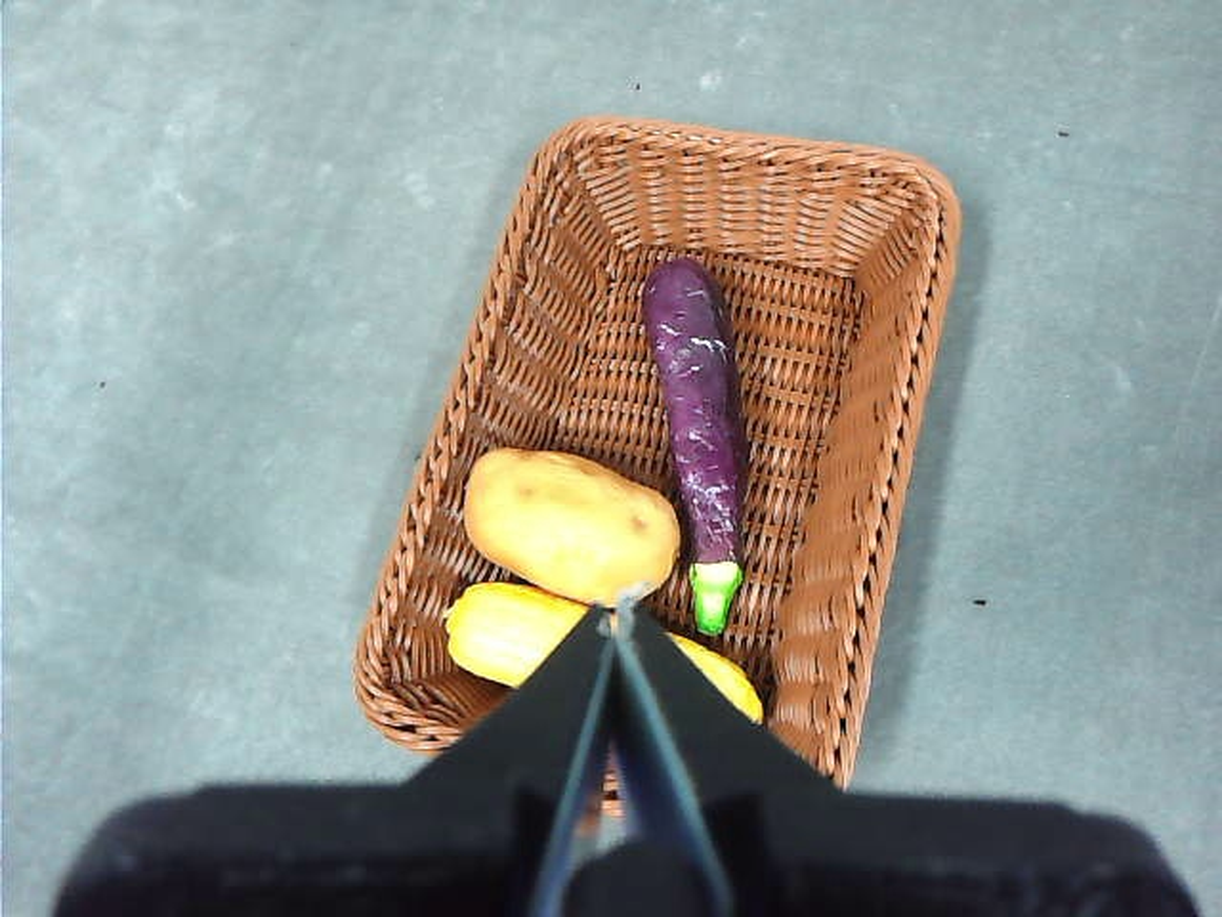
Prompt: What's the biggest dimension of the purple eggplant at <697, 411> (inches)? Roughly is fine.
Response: 6

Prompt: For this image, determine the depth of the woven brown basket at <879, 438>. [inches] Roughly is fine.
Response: 14

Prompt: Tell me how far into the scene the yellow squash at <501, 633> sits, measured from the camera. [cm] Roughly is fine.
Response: 35

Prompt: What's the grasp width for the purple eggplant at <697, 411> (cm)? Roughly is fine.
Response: 3

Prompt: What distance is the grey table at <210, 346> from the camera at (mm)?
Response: 477

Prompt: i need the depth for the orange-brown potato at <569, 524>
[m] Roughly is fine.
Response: 0.34

